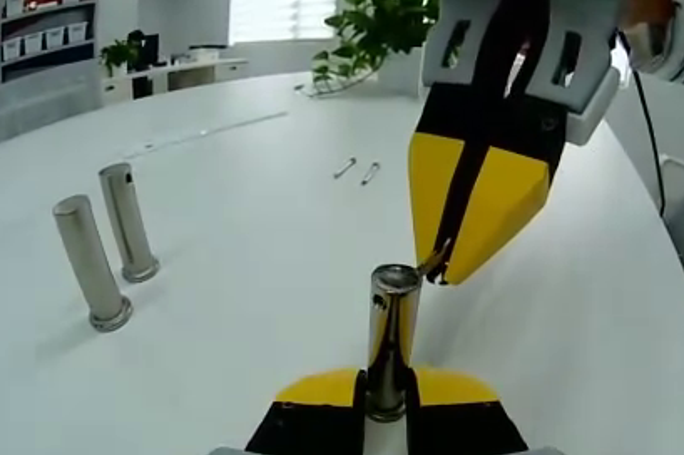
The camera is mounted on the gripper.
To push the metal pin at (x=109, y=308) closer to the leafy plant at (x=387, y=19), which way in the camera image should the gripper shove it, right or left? Right
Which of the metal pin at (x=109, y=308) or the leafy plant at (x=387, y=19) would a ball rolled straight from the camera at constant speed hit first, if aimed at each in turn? The metal pin
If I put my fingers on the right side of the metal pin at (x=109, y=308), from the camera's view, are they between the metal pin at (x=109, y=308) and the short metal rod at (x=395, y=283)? Yes
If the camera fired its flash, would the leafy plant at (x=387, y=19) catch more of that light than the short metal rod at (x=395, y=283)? No
